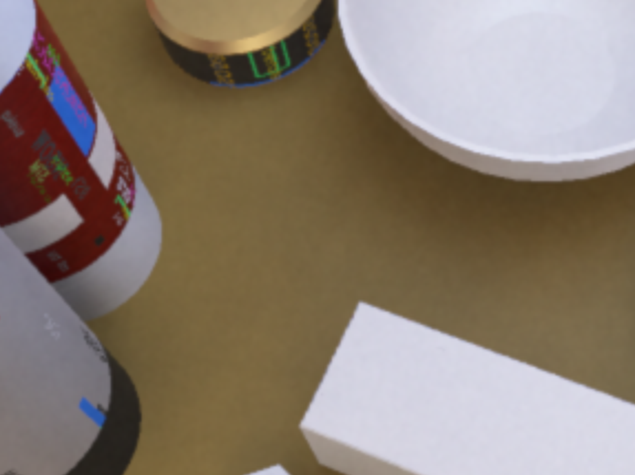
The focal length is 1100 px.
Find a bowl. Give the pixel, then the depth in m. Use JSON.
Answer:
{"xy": [547, 3], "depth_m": 0.510}

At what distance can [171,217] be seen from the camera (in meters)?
0.493

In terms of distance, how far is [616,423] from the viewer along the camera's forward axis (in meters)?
0.371

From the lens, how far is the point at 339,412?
15.28 inches

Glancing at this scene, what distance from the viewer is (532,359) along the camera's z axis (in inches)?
17.29

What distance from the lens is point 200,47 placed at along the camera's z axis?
492 millimetres

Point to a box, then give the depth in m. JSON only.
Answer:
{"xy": [494, 442], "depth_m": 0.375}

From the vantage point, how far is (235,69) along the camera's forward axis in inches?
19.71
